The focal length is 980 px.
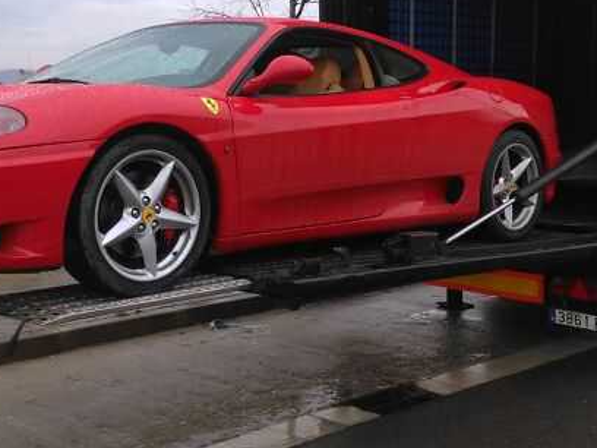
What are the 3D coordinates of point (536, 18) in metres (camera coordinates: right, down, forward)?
(2.09, -1.80, 8.57)

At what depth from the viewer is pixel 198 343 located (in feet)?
22.9

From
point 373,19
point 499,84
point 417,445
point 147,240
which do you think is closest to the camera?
point 147,240

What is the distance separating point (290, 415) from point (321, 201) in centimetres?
139

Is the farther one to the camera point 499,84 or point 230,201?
point 499,84

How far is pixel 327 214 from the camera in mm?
4708

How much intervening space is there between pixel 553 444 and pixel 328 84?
2.10m

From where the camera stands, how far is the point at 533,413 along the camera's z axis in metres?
5.39

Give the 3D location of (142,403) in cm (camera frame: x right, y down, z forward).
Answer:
(-88, 101, 563)

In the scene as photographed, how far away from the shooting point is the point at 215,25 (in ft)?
16.4

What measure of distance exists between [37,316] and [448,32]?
4.93 meters

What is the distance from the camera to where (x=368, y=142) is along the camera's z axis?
15.7 feet

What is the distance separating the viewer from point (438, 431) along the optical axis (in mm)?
5110

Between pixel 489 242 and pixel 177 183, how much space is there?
2.19m

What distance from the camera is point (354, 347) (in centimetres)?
690

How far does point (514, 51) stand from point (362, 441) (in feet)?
15.1

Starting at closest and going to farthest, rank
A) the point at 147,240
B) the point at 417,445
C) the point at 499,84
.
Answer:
the point at 147,240 < the point at 417,445 < the point at 499,84

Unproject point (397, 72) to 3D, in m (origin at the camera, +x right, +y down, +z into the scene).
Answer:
(0.54, -0.82, 5.30)

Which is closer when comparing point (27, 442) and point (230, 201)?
point (230, 201)

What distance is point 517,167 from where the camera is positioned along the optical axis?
224 inches

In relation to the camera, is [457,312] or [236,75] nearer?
[236,75]

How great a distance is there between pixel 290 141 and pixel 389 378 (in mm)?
2251

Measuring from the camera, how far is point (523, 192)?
5.56 meters
